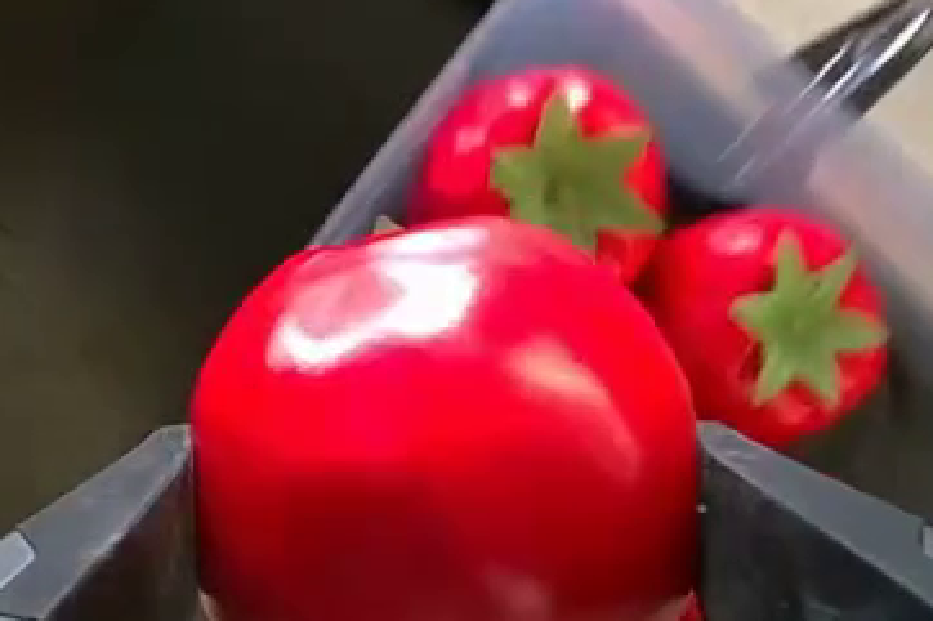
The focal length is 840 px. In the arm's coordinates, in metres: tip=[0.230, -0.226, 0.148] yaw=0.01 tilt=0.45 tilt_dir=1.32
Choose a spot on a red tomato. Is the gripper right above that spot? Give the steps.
Red tomato: at (442, 472)
Spot straight below the gripper: (464, 459)
Offset right in the image ≈ -0.007 m
Offset up in the image ≈ 0.000 m
Image right, in the arm's axes = (cos(yaw), sin(yaw)) = (cos(0.01), sin(0.01)) = (1.000, 0.010)
Image up, in the arm's axes = (-sin(yaw), cos(yaw)) = (-0.010, 1.000)
Move = offset right × image right + offset up × image up = -0.007 × (1.000, 0.010) + 0.000 × (-0.010, 1.000) = (-0.007, 0.000) m
Target = tip + move = (0.230, -0.226) + (-0.007, 0.000) = (0.223, -0.226) m
Distance to move = √((-0.007)² + 0.000²) = 0.007 m
Lined up (within 0.02 m)? 0.007 < 0.02, so yes
